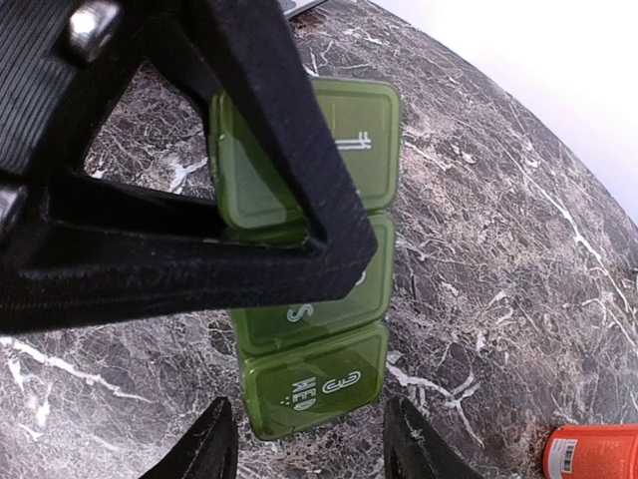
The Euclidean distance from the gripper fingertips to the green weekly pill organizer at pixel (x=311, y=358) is 3 centimetres.
